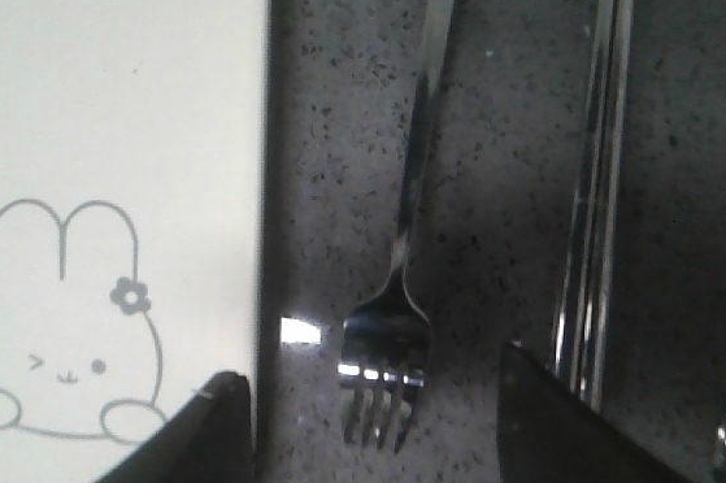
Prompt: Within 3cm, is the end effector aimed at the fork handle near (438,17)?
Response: No

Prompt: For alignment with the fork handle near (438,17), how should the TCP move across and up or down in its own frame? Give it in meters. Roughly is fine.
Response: You'd move 0.02m to the right and 0.07m up.

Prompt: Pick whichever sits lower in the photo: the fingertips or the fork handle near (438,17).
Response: The fingertips are lower in the photo.

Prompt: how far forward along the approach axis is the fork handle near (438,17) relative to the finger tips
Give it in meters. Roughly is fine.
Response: 0.09m from the fingertips.

